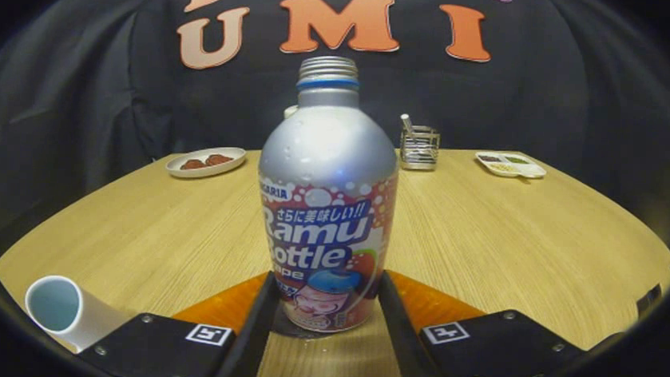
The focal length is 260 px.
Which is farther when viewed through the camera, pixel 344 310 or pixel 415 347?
pixel 344 310

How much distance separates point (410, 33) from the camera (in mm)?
648

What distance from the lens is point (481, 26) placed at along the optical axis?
586 mm

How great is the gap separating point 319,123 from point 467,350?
0.113 metres

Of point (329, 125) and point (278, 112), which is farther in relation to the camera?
point (278, 112)

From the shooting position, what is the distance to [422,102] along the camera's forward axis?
0.741m

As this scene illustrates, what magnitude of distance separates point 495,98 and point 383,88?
39.6cm

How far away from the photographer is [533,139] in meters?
0.716

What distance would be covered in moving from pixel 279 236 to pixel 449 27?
35.42 inches

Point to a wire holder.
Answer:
(419,147)

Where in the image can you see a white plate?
(206,161)

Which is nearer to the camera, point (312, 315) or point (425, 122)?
point (312, 315)

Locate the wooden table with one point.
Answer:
[521,240]

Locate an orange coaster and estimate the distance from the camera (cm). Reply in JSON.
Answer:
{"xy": [433, 305], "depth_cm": 10.0}

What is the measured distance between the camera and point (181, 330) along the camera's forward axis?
67 mm

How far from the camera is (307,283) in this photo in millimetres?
117

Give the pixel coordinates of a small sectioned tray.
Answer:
(510,164)

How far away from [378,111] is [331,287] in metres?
0.747

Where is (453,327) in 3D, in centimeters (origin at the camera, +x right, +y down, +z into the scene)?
(4.5, 6.0, 7.4)

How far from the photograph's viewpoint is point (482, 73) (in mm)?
663

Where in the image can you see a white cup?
(54, 305)

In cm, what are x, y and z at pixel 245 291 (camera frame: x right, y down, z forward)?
(-4.6, 6.3, 11.9)

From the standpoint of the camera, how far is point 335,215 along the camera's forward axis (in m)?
0.101
